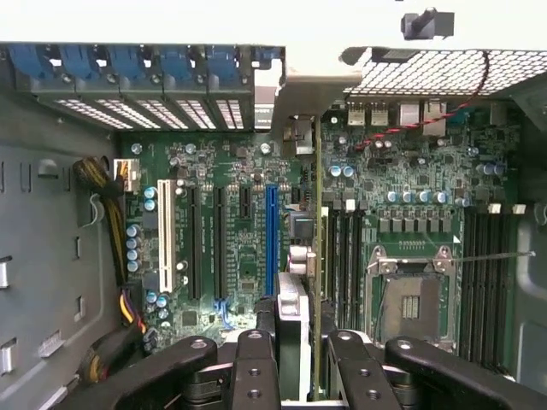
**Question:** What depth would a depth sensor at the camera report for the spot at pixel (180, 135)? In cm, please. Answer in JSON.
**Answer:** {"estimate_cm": 26.5}

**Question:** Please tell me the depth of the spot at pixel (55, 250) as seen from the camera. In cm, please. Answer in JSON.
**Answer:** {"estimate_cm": 18.7}

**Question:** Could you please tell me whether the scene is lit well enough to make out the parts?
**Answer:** Yes, it's well lit

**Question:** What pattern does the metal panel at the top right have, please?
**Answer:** A mesh of small holes

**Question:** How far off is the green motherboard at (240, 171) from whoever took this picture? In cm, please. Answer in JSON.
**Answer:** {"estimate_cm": 26.8}

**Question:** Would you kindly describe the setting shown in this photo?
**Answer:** It's the inside of an open computer case, with circuit boards and cables visible.

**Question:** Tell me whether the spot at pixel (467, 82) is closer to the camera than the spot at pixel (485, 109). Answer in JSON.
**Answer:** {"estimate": true}

